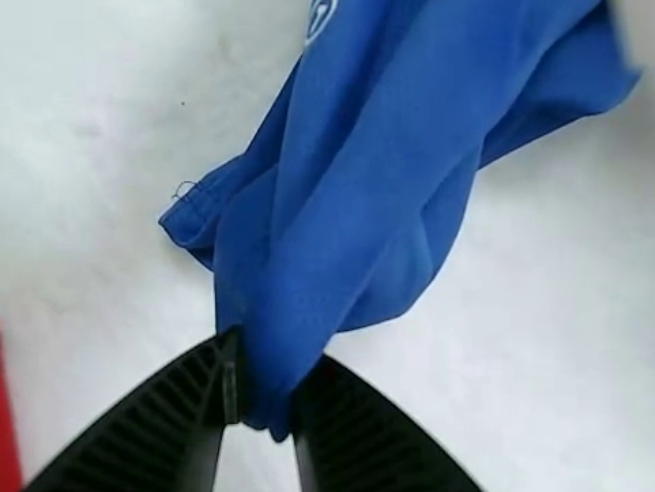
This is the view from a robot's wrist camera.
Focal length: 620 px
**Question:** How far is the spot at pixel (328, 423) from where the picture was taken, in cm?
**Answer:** about 10.5 cm

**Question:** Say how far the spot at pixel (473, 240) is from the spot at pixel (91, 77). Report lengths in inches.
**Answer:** about 5.0 in

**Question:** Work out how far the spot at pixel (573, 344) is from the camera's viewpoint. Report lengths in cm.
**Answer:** about 20.0 cm

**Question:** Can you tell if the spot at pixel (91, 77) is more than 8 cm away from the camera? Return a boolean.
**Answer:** true

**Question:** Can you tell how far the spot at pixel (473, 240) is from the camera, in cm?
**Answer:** about 19.3 cm

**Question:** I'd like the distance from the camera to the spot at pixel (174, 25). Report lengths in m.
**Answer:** about 0.180 m

